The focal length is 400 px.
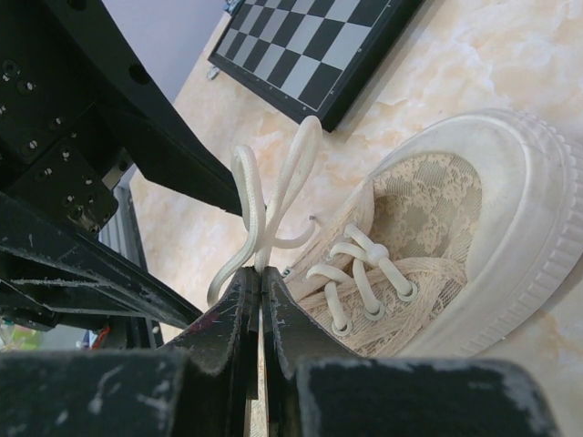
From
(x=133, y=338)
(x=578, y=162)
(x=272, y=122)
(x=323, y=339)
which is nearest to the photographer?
(x=323, y=339)

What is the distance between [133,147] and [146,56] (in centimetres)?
56.5

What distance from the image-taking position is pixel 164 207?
0.531 metres

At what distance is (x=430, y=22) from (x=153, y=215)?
1.376ft

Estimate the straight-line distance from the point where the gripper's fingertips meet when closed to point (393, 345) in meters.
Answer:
0.063

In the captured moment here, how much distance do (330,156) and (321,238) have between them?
11.5 centimetres

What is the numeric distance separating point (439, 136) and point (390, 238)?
54 mm

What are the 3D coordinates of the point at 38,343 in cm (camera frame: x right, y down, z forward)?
(-46.7, 23.1, 69.5)

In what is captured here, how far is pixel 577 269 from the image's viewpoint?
16.8 centimetres

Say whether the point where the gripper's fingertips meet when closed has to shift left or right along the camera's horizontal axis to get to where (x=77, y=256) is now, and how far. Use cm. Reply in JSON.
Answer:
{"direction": "left", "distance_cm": 6.3}

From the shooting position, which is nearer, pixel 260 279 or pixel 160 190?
pixel 260 279

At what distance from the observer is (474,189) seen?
0.526 feet

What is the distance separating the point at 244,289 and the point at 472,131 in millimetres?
117

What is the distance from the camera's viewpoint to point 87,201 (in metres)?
0.181

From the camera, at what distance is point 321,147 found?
322mm

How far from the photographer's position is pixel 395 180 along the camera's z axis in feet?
0.631

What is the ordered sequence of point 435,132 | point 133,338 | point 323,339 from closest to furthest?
point 323,339 < point 435,132 < point 133,338

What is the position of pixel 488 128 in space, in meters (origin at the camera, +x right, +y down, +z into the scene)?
(0.079, -0.036, 0.162)

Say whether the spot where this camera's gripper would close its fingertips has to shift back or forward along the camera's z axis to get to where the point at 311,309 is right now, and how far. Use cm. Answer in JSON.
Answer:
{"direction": "forward", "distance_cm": 3.6}

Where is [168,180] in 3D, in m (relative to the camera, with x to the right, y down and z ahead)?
(-0.059, -0.018, 0.186)

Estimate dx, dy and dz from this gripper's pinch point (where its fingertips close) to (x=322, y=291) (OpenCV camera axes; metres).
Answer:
(0.026, 0.013, 0.037)

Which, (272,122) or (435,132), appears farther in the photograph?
(272,122)

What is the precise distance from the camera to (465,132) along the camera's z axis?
0.169m

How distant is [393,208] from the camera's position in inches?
7.96

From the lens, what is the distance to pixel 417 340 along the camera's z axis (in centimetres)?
16.1

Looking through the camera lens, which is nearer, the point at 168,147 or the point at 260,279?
the point at 260,279
